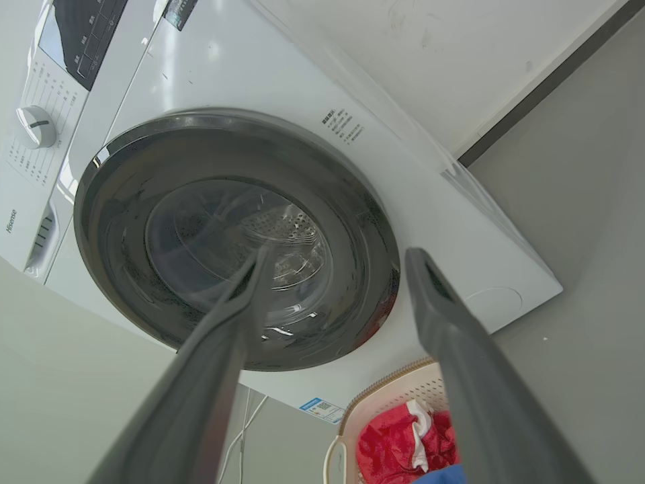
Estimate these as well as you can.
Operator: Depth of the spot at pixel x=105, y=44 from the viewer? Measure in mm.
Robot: 377 mm
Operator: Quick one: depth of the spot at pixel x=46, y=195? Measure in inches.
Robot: 19.8 in
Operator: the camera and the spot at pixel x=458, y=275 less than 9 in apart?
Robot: No
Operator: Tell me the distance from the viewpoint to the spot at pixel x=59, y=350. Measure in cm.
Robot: 114.9 cm
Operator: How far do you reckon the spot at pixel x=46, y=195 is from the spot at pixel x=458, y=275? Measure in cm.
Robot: 65.6 cm
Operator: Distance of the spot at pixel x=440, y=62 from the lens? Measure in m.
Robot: 0.900 m
